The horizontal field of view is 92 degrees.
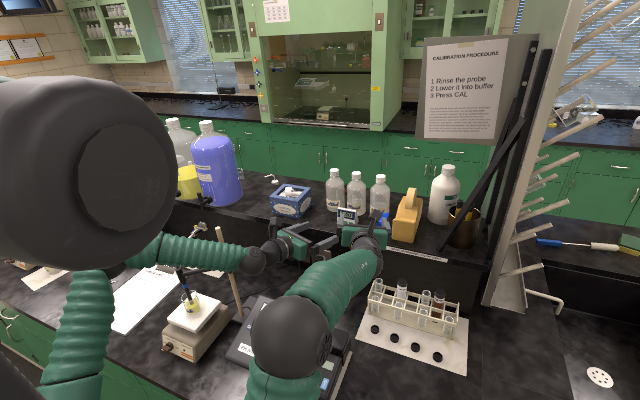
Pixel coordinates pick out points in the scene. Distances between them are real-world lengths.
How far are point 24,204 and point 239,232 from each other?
4.012 ft

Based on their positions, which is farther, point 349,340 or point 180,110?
point 180,110

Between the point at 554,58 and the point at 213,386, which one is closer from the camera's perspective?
the point at 554,58

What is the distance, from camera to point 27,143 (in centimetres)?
11.4

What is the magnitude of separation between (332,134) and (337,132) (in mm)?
59

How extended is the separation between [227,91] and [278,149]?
1405 mm

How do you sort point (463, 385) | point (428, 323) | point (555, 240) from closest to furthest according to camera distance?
point (463, 385) < point (428, 323) < point (555, 240)

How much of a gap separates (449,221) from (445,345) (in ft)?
1.22

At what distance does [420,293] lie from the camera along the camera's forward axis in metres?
1.07

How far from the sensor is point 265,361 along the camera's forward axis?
0.33 meters

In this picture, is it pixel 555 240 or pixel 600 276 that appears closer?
pixel 600 276

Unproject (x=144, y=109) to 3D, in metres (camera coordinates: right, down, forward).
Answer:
(-0.092, -0.047, 0.162)

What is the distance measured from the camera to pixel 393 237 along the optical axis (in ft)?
3.27

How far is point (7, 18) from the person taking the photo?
3.67 metres

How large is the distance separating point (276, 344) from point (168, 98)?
5111mm

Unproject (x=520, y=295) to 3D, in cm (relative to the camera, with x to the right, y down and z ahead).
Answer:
(63.1, 30.0, 97.3)

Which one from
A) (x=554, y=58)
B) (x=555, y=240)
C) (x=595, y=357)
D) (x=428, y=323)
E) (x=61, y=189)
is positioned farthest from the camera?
(x=555, y=240)

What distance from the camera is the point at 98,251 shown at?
14.3 cm

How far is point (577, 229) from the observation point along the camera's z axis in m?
1.36

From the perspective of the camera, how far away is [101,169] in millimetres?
135

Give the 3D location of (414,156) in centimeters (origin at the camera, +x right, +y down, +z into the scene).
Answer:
(86.6, -39.9, 283.6)

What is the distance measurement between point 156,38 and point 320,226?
4.36m

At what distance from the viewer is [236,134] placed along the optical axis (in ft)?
11.69
